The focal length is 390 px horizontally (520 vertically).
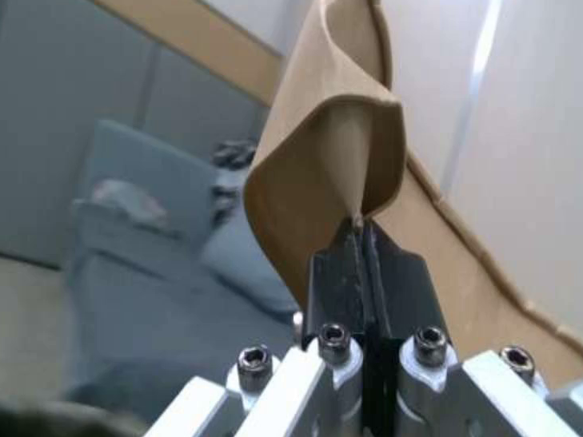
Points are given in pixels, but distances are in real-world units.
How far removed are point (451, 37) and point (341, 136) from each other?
80.0cm

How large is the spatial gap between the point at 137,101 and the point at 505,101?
106.0 cm

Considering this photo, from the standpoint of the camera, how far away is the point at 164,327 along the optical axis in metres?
0.792

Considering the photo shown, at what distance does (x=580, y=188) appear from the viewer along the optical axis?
63.6 centimetres

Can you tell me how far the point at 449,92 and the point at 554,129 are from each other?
0.711 feet

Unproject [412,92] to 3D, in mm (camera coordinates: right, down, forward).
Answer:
(275, -215, 876)

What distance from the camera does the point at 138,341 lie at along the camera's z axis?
75.6 centimetres

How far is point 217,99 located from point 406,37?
0.637 metres

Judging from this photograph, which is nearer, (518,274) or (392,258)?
(392,258)

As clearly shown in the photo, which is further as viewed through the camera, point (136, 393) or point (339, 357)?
point (136, 393)

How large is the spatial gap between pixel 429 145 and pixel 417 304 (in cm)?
79.3

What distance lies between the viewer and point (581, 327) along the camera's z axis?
61.4 cm

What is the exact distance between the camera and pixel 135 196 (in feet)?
3.506

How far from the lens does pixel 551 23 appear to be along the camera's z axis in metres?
0.688

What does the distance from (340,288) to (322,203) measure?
4.6cm

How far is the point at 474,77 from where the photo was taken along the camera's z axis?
78.1 centimetres

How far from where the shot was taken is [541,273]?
0.665 meters

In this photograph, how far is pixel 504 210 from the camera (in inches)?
28.32

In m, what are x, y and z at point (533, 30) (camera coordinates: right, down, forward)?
(0.458, -0.267, 0.708)

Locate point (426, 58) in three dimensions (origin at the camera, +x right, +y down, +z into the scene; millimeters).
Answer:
(302, -267, 858)
